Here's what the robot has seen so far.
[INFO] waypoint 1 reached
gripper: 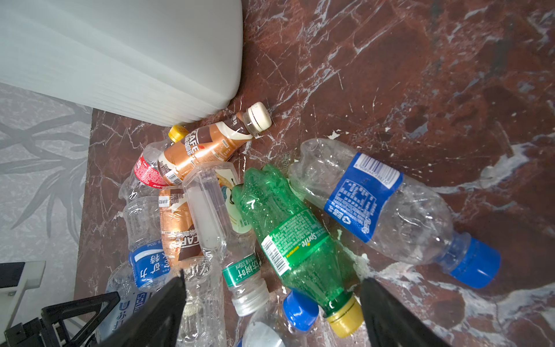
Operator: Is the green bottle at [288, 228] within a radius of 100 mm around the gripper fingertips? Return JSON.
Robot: {"estimate": true}
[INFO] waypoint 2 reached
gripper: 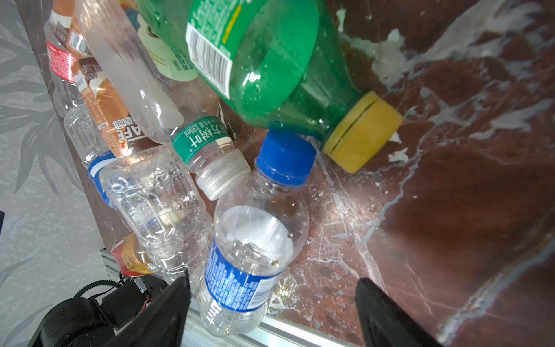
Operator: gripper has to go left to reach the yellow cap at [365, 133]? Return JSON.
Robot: {"estimate": false}
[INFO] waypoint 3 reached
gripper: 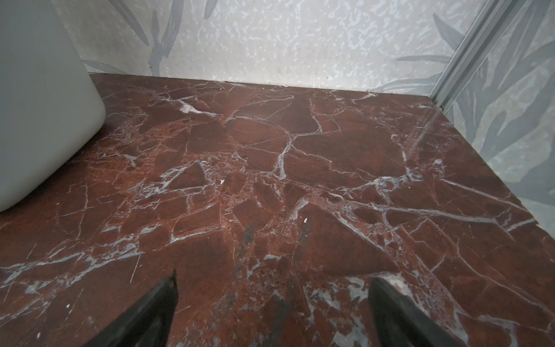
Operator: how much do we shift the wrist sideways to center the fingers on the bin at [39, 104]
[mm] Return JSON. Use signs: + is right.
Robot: {"right_mm": -223}
